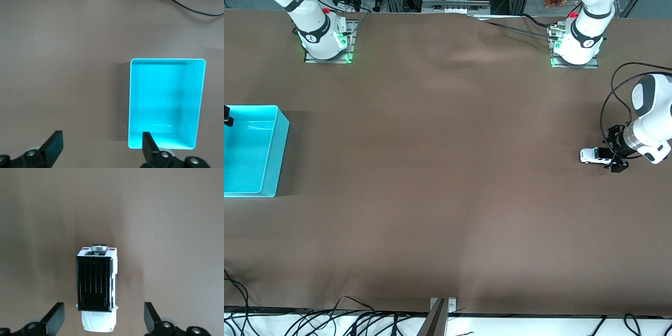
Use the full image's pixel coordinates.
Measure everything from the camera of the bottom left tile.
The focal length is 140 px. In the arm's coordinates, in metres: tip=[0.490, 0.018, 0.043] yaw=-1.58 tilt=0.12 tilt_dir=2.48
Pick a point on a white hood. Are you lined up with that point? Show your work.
White hood: at (98, 322)
Spot straight below the gripper: (104, 304)
Error right in the image ≈ -0.010 m
Error up in the image ≈ -0.026 m
Image right, in the arm's axes = (cos(yaw), sin(yaw)) = (cos(-1.58), sin(-1.58)) = (-0.009, -1.000)
Image up, in the arm's axes = (-sin(yaw), cos(yaw)) = (1.000, -0.009)
Move = error right × image right + error up × image up = -0.010 × (-0.009, -1.000) + (-0.026) × (1.000, -0.009) = (-0.026, 0.010) m
Goal = tip + move = (0.490, 0.018) + (-0.026, 0.010) = (0.464, 0.028) m
Distance to move = √((-0.026)² + 0.010²) = 0.028 m
Lined up (within 0.02 m)? 0.028 ≥ 0.02, so no
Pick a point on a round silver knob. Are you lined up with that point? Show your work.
Round silver knob: at (99, 248)
Spot straight below the gripper: (104, 304)
Error right in the image ≈ -0.005 m
Error up in the image ≈ 0.068 m
Image right, in the arm's axes = (cos(yaw), sin(yaw)) = (cos(-1.58), sin(-1.58)) = (-0.009, -1.000)
Image up, in the arm's axes = (-sin(yaw), cos(yaw)) = (1.000, -0.009)
Move = error right × image right + error up × image up = -0.005 × (-0.009, -1.000) + 0.068 × (1.000, -0.009) = (0.068, 0.004) m
Goal = tip + move = (0.490, 0.018) + (0.068, 0.004) = (0.558, 0.022) m
Distance to move = √(0.068² + 0.004²) = 0.068 m
Lined up (within 0.02 m)? 0.068 ≥ 0.02, so no
